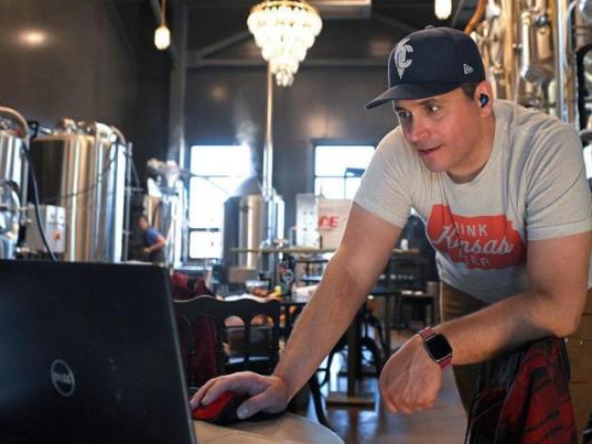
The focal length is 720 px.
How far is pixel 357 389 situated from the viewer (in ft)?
18.0

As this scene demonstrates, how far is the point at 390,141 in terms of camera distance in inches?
69.6

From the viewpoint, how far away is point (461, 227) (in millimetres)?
1682

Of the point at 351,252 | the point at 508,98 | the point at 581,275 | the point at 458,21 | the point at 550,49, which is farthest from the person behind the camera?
the point at 458,21

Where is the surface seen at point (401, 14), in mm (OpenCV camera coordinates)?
(2001, -3918, 13291)

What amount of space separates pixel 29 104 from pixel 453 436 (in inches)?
281

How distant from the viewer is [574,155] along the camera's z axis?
5.03 feet

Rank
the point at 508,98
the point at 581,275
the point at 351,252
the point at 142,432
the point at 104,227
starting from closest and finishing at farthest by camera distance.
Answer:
the point at 142,432, the point at 581,275, the point at 351,252, the point at 508,98, the point at 104,227

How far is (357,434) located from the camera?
4.16 m

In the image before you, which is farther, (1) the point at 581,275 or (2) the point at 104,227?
(2) the point at 104,227

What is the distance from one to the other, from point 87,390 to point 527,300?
2.73 feet

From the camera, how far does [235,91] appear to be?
1349 centimetres

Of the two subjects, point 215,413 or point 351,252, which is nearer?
point 215,413

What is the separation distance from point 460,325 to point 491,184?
0.49 metres

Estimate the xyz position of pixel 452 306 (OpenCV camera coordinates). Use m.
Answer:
(0.44, 0.24, 2.01)

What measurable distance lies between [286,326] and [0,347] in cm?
289

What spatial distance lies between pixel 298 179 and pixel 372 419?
29.3 ft

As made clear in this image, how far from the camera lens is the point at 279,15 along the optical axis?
25.3 ft

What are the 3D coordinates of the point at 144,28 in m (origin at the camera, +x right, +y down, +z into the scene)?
(-2.75, -3.55, 13.18)

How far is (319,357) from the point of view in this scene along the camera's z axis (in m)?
1.41

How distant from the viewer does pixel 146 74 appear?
521 inches

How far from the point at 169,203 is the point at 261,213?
147 cm

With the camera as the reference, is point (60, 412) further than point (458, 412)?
No
